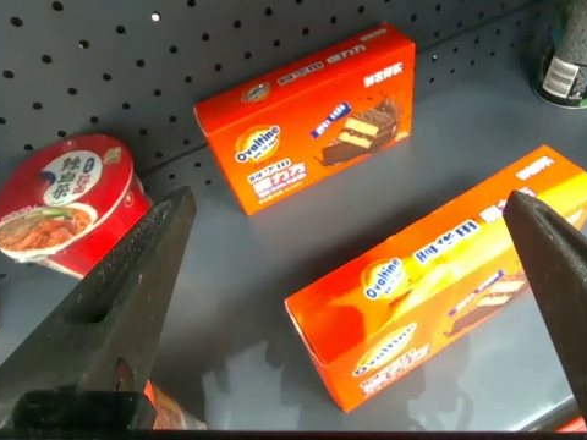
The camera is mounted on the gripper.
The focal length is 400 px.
The nearer to the camera, of point 424,370 and point 259,142, is point 424,370.
For point 188,400 versus point 541,259, the deeper object is point 188,400.
Of point 34,50 and point 470,284, the camera is closer to point 470,284.
Point 280,31 sits 30.8 centimeters from the camera.
A straight line from point 188,400 to point 541,259 would be 25.3 centimeters long.
